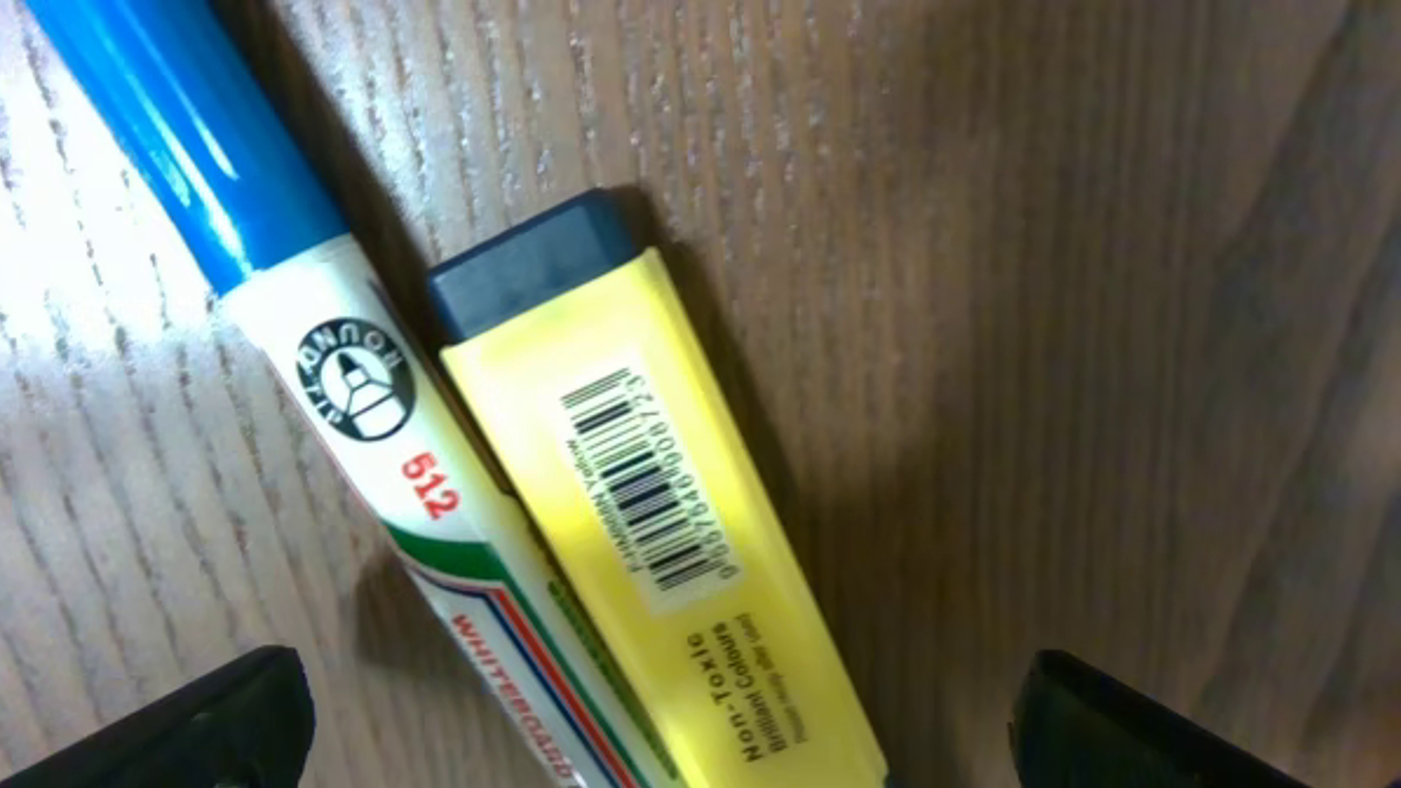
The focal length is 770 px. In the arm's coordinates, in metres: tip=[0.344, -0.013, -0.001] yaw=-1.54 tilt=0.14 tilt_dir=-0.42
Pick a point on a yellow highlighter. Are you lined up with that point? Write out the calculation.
Yellow highlighter: at (653, 517)
Where the gripper would land: (648, 692)
Offset right in the image ≈ 0.000 m
Offset up in the image ≈ 0.025 m
Image right, in the arm's axes = (cos(yaw), sin(yaw)) = (cos(-1.54), sin(-1.54)) = (0.031, -1.000)
Image up, in the arm's axes = (-sin(yaw), cos(yaw)) = (1.000, 0.031)
Move = offset right × image right + offset up × image up = 0.000 × (0.031, -1.000) + 0.025 × (1.000, 0.031) = (0.025, 0.001) m
Goal = tip + move = (0.344, -0.013) + (0.025, 0.001) = (0.369, -0.012) m
Distance to move = √(0.025² + 0.001²) = 0.025 m
Lined up (within 0.02 m)? 0.025 ≥ 0.02, so no
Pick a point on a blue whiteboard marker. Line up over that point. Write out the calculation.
Blue whiteboard marker: at (348, 402)
Where the gripper would land: (648, 692)
Offset right in the image ≈ -0.032 m
Offset up in the image ≈ 0.038 m
Image right, in the arm's axes = (cos(yaw), sin(yaw)) = (cos(-1.54), sin(-1.54)) = (0.031, -1.000)
Image up, in the arm's axes = (-sin(yaw), cos(yaw)) = (1.000, 0.031)
Move = offset right × image right + offset up × image up = -0.032 × (0.031, -1.000) + 0.038 × (1.000, 0.031) = (0.037, 0.033) m
Goal = tip + move = (0.344, -0.013) + (0.037, 0.033) = (0.381, 0.020) m
Distance to move = √(0.037² + 0.033²) = 0.050 m
Lined up before the move (within 0.02 m)? 0.050 ≥ 0.02, so no
